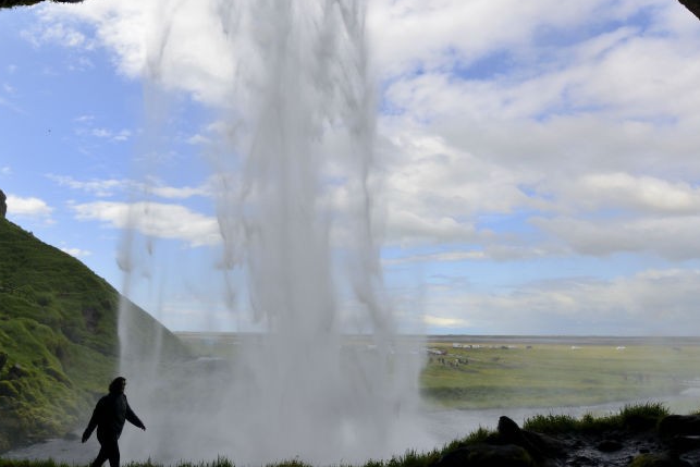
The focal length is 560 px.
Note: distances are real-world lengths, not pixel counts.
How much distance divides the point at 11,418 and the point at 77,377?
12.1 meters

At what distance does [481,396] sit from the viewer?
189 feet

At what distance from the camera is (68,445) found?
111 feet

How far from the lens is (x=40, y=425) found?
36.7m

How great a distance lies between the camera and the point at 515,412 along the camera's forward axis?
1877 inches

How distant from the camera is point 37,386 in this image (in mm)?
40184

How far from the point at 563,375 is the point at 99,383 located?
6082cm

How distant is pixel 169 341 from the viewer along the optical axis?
7028cm

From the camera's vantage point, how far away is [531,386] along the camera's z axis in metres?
66.2

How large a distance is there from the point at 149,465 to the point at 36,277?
52.9m

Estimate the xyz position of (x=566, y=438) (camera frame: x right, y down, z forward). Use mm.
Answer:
(5036, 4723, 13262)

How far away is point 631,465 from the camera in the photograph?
33.6 ft

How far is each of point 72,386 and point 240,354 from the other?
44.0 feet

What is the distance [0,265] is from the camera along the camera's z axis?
56498mm

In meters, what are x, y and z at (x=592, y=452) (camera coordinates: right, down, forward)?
(5.22, 4.68, 12.29)

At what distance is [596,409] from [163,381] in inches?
1556

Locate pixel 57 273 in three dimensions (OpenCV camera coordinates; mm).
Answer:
(-31220, 4167, 60142)
